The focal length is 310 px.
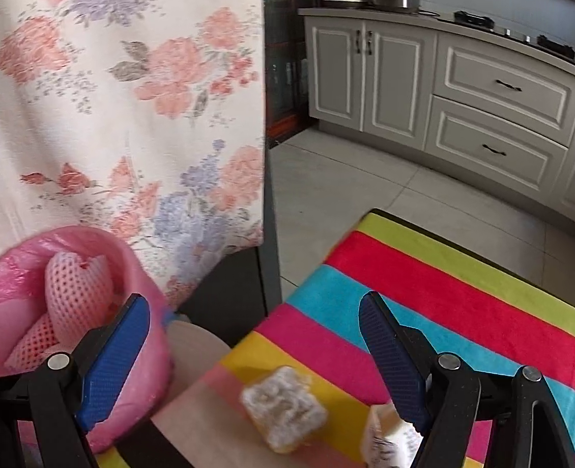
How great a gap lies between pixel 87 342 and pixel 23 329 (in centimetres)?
35.8

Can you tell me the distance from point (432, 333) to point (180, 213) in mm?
397

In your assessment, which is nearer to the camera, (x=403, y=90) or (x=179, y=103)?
(x=179, y=103)

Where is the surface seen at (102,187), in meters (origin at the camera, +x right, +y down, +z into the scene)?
(-0.214, -0.052, 0.317)

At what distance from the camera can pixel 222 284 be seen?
0.679 meters

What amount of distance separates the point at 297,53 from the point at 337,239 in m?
1.362

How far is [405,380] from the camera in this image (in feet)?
0.258

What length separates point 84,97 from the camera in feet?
0.863

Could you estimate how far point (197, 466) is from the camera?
0.631ft

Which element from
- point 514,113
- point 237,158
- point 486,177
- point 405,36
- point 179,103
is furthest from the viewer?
point 486,177

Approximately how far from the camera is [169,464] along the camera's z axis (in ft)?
0.628

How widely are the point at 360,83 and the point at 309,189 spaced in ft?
2.154

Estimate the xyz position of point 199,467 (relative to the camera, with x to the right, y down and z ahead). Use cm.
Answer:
(-6.3, 18.7, 19.2)

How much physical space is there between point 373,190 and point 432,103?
0.539 meters

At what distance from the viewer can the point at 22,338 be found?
279 millimetres

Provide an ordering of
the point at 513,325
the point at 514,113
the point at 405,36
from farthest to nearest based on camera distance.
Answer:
the point at 405,36 → the point at 514,113 → the point at 513,325

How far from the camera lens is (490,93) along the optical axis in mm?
1100

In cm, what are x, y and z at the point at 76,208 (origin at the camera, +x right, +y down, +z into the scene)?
(-25.1, -2.8, 31.3)

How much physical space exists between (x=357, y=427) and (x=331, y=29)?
1740mm

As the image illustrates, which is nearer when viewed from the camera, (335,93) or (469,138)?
(469,138)

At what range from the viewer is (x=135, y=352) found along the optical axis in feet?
0.315

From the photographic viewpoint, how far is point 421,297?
1.005ft
